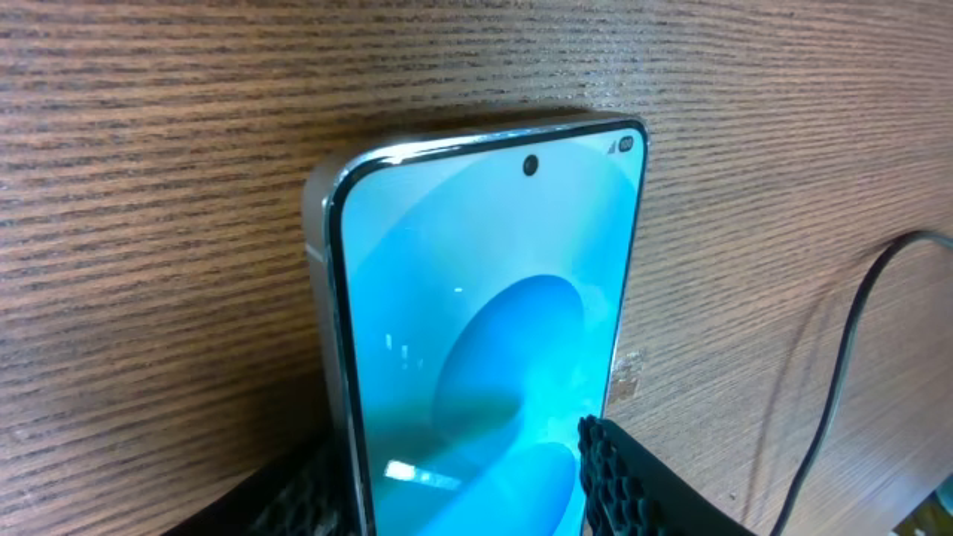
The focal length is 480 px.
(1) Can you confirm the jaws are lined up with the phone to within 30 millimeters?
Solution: No.
